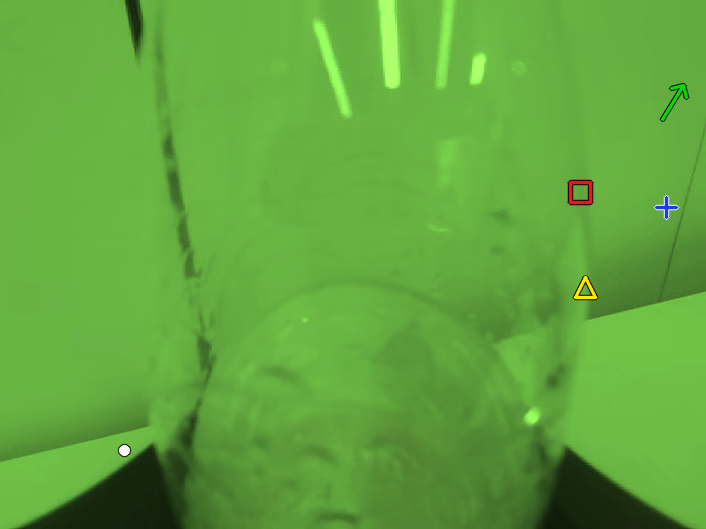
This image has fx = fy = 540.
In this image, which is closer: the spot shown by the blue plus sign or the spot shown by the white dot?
spot shown by the white dot

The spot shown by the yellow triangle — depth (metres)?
0.428

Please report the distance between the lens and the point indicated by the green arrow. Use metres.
0.372

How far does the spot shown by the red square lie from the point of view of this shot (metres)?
0.385

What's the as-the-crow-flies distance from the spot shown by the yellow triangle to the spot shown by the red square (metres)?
0.085

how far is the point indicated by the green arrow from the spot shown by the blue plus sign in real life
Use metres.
0.096

